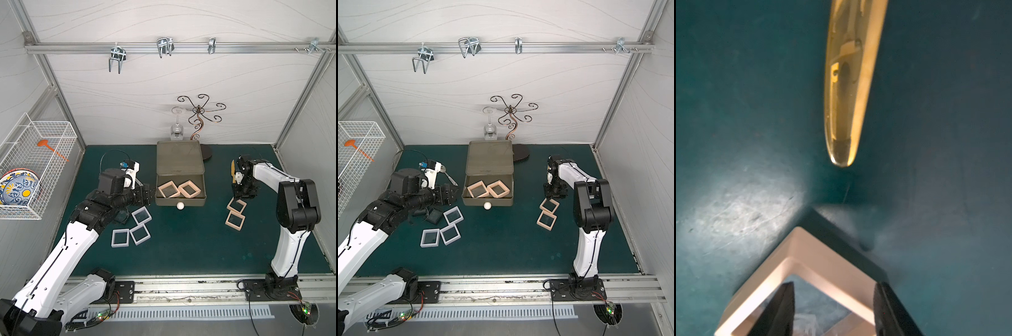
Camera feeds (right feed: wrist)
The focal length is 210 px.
Input: Estimate the distance from the fingertips to the gold-coloured utensil @ (844, 95).
Output: 8.2 cm
Input: Give the lateral move that would center the gripper on the peach-pink box @ (799, 243).
Output: 1.8 cm to the left
Input: Approach-axis distance from fingertips to the peach-pink box @ (799, 243), please.
Output: 1.1 cm
